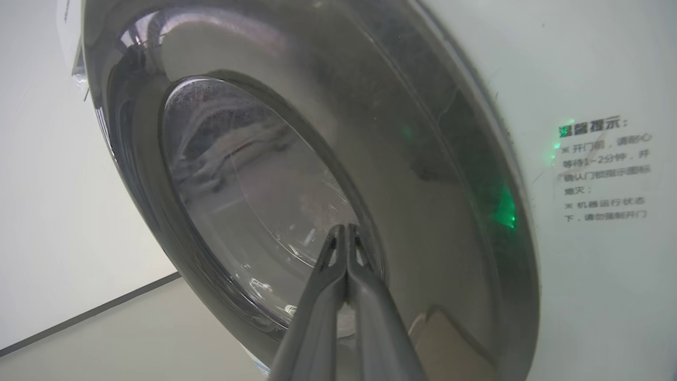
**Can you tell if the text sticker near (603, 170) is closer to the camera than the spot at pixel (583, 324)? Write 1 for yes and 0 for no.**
1

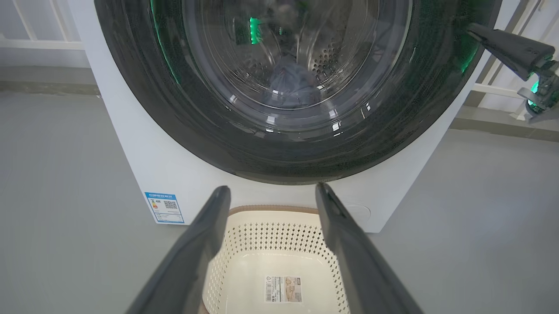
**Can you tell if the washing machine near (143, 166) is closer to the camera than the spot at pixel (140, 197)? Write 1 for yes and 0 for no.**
1

